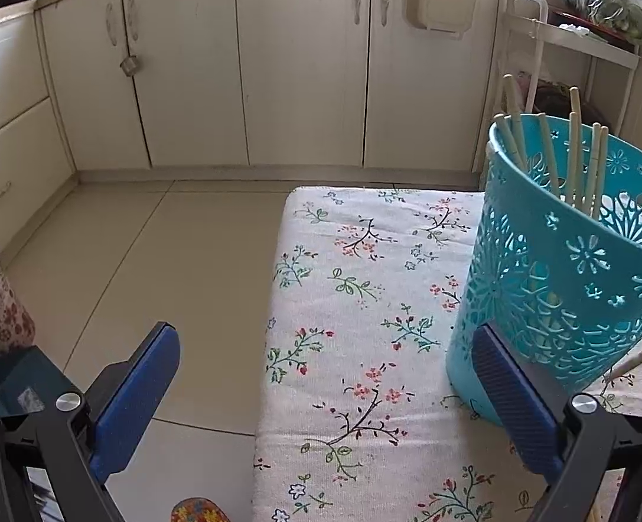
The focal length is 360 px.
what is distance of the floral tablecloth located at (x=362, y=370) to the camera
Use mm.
243 mm
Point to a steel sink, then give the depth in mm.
I can't answer that: there isn't a steel sink in the photo.
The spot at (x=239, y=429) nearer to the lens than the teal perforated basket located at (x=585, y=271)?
No
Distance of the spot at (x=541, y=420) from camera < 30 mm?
No
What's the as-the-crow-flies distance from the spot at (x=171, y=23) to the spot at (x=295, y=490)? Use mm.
1149 mm
